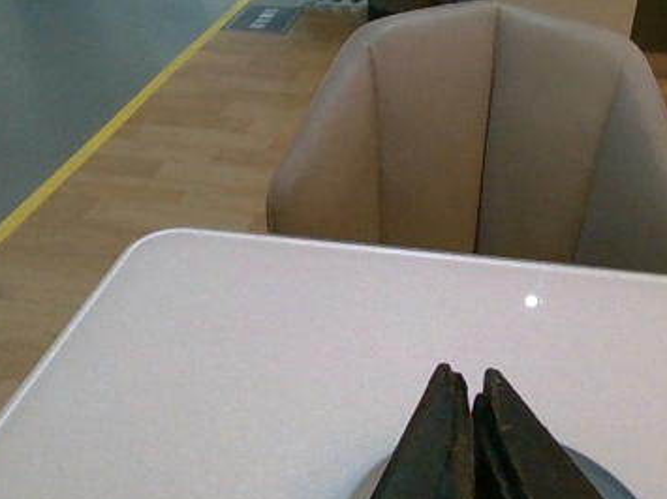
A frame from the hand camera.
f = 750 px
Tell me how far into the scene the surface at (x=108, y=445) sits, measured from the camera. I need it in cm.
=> about 55.5 cm
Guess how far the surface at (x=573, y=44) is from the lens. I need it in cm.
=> about 82.0 cm
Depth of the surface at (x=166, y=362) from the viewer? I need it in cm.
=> about 62.8 cm
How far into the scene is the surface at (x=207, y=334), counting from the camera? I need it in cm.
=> about 65.7 cm
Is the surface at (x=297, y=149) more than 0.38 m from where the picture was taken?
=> yep
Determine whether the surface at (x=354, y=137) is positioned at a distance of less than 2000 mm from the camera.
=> yep
